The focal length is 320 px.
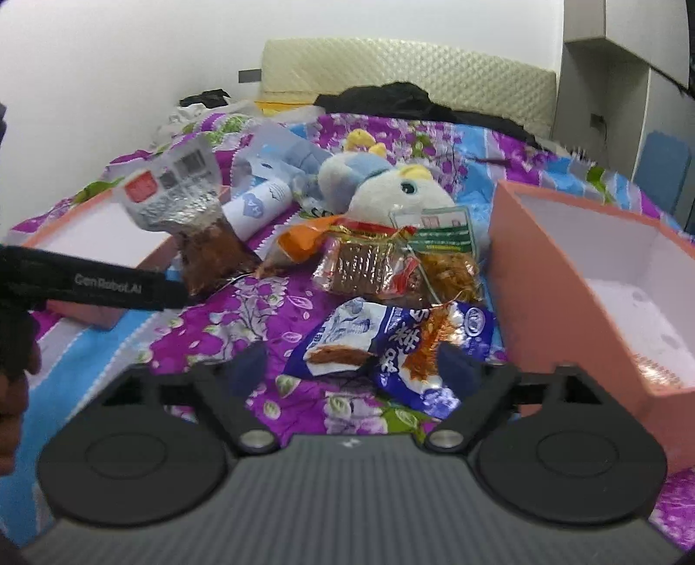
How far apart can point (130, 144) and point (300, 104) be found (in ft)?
3.262

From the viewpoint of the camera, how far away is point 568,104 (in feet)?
4.910

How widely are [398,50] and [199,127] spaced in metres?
1.339

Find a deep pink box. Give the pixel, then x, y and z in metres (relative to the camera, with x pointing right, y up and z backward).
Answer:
[547, 261], at (0.144, 0.005, -0.208)

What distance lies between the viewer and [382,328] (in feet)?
0.742

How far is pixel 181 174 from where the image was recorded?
29.3 centimetres

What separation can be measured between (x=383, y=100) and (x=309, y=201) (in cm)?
56.5

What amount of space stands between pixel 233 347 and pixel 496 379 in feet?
0.748

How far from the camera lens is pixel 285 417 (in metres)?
0.204

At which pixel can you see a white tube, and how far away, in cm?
(261,204), 43.4 cm

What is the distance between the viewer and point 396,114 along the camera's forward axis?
2.626 ft

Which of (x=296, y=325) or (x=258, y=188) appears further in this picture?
(x=258, y=188)

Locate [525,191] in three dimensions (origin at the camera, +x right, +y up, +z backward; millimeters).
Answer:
(217, 97, -358)

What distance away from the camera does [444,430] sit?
0.060 metres

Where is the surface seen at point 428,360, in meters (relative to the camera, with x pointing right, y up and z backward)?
(0.058, -0.070, -0.235)

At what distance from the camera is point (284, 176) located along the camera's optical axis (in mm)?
504

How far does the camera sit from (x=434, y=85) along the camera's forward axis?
1.611 meters

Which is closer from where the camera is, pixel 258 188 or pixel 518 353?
pixel 518 353

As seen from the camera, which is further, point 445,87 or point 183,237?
point 445,87
